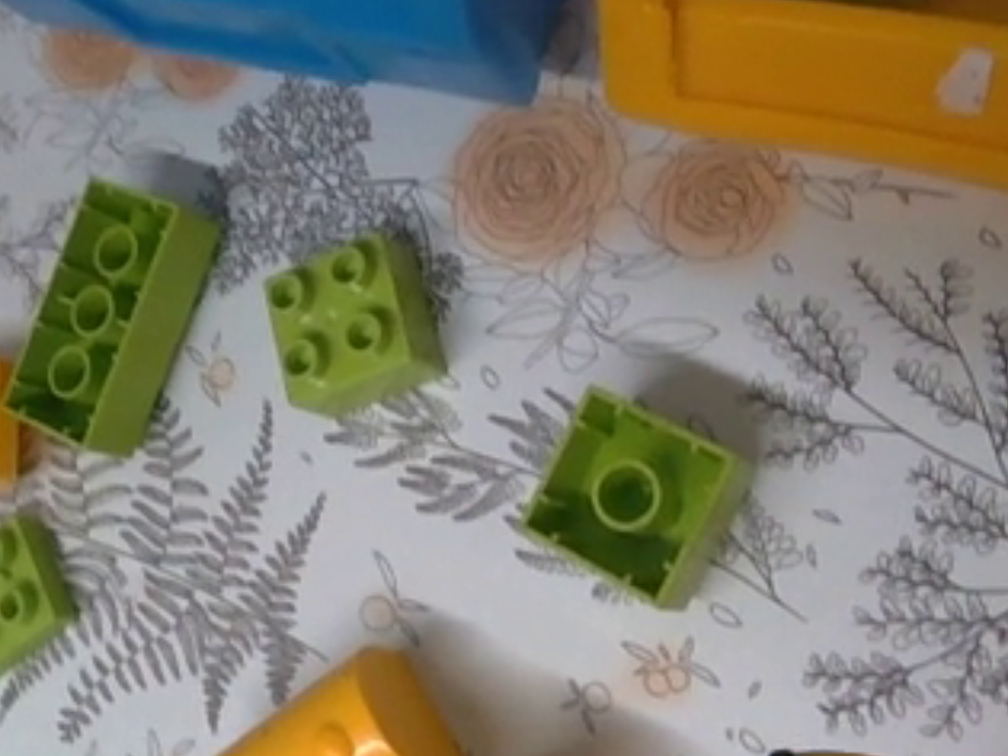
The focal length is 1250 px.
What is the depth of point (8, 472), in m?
0.32
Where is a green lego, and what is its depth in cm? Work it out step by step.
Pixel: (139, 254)
Edges: (66, 442), (158, 199)
Apparent span = √((158 − 66)² + (442 − 199)²) = 260 px
Real span ≈ 6.5 cm
Distance from the camera = focal length × real span / apparent span = 1250 × 6.5 / 260 = 31.2 cm
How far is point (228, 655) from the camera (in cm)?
29.6
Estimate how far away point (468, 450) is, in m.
0.28
